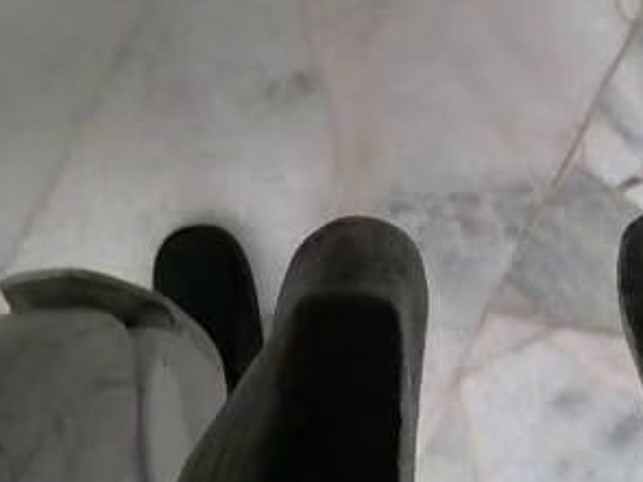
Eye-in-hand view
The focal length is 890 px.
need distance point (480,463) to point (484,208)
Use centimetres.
Approximately 18.7 centimetres.

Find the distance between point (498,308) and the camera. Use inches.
The camera is 25.3 inches from point (498,308).

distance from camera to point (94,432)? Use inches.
8.3 inches or so.

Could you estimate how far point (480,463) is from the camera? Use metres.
Around 0.648 metres.

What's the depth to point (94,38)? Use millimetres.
Maybe 625 millimetres.

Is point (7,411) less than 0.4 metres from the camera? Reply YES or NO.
YES

